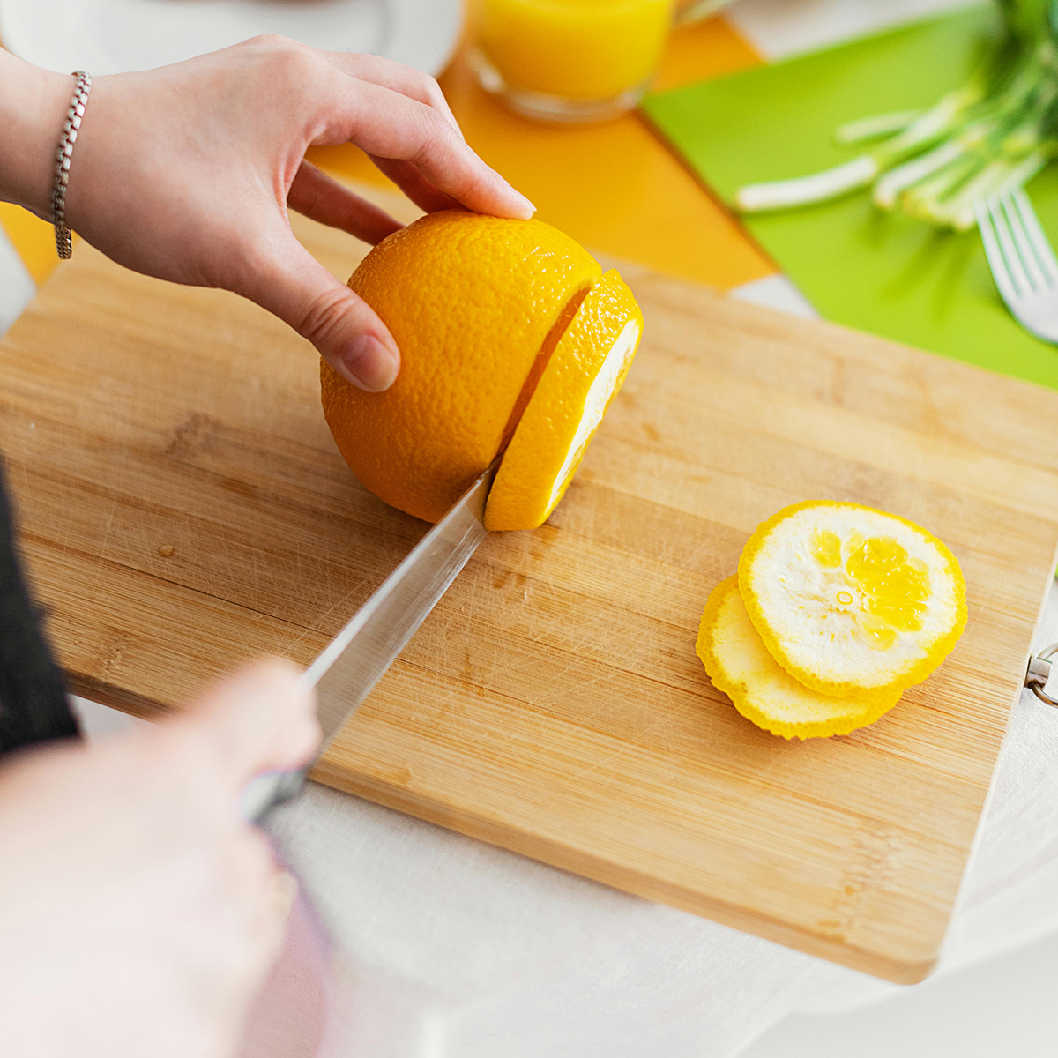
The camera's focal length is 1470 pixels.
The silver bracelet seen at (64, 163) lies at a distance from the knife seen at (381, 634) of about 0.149 m.
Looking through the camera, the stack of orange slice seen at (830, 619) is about 0.400 m away.
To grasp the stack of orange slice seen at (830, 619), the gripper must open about 0.074 m.
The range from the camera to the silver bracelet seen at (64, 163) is 0.387 m.
